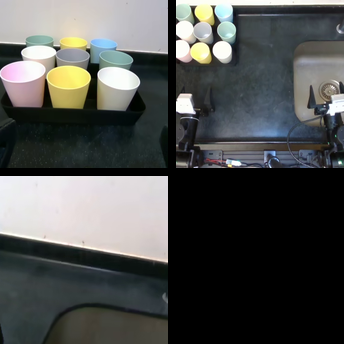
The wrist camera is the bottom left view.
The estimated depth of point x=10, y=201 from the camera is 21 inches.
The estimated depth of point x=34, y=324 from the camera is 13 inches.
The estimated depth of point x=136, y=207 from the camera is 19 inches.
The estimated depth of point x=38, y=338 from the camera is 12 inches.
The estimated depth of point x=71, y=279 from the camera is 18 inches.
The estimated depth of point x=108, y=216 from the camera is 19 inches.
